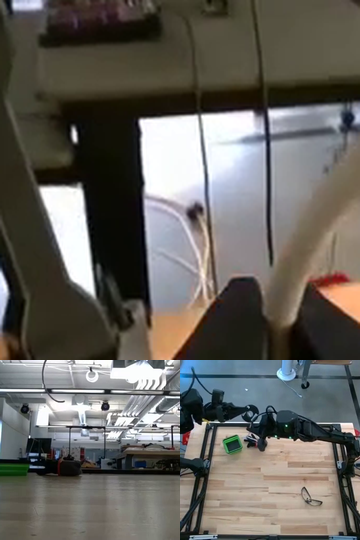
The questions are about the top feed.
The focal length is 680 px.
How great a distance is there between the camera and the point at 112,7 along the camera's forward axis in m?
0.889

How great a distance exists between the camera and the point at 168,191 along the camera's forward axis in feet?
8.043

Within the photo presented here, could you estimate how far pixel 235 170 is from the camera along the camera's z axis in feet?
8.390

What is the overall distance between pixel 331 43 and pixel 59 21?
0.345 meters

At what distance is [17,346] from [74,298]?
53 millimetres

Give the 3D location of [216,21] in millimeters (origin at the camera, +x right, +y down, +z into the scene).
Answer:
(51, -214, 918)

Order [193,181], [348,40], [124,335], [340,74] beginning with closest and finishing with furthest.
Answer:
[124,335], [340,74], [348,40], [193,181]

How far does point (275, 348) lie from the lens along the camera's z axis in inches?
3.43

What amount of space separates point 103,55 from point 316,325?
2.509ft

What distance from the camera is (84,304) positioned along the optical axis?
518 mm

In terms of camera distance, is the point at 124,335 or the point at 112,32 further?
the point at 112,32

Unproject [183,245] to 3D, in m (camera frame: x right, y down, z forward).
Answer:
(0.013, 0.208, 2.133)

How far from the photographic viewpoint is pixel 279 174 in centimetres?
252.9

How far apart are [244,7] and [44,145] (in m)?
0.363

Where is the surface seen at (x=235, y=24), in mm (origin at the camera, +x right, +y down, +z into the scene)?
(76, -210, 910)

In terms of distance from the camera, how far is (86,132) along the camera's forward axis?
79.0 centimetres

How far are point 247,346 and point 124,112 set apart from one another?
2.280 ft

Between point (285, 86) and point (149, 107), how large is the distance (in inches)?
6.21

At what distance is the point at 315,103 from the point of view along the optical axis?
79.6 centimetres

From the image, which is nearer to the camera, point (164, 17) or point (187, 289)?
point (164, 17)

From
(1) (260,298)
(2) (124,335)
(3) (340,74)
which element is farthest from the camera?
(3) (340,74)

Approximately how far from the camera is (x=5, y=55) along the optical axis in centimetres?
48.8
